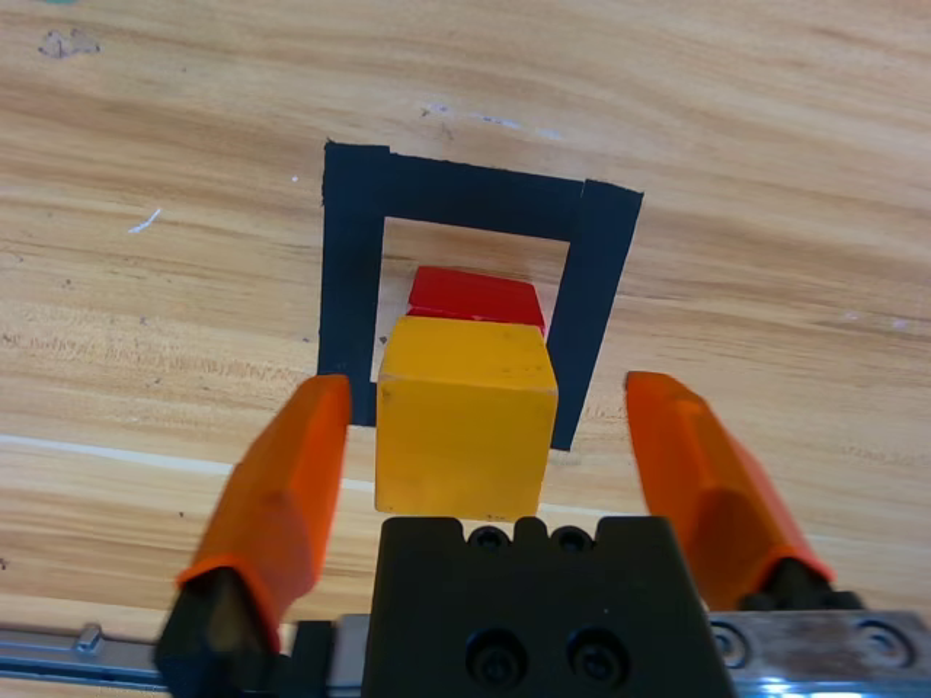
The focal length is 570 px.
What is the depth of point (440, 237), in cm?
19.1
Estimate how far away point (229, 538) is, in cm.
8.9
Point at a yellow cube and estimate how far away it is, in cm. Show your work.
Position in the image: (467, 388)
Edges: (377, 413), (552, 425)
Size in pixels = √((552 - 377)² + (425 - 413)²) = 175 px
Actual size ≈ 3.9 cm
Depth = focal length × actual size / size in pixels = 570 × 3.9 / 175 = 12.7 cm
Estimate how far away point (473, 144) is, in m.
0.18
